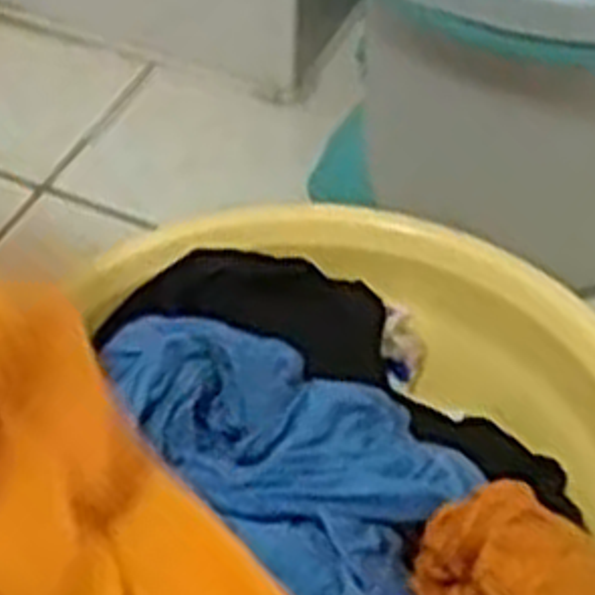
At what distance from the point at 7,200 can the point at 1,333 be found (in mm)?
897

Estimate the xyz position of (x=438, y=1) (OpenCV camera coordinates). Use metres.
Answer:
(0.082, -0.171, 0.903)

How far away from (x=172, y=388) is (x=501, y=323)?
216 mm

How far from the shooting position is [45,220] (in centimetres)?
115.2

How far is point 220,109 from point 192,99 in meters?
0.024

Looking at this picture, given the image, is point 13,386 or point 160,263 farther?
point 160,263

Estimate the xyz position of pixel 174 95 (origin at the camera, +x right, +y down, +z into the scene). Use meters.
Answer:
(-0.099, -0.162, 1.252)

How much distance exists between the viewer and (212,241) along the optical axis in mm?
930

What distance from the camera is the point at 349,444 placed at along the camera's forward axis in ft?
2.759

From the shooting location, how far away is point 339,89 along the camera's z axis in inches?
49.10

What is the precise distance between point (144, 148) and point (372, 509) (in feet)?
1.653

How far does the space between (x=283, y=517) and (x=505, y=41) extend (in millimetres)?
309

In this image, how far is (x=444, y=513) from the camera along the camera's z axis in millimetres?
791

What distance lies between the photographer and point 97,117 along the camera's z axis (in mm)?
1238

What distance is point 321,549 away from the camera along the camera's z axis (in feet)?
2.571

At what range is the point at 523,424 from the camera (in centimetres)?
92.8

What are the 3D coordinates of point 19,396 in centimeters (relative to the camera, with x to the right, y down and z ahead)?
(-5.0, 1.8, 27.8)

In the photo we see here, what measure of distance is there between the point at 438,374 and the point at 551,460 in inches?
3.46

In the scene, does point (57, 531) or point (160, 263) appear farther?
point (160, 263)

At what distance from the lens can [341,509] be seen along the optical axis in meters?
0.808
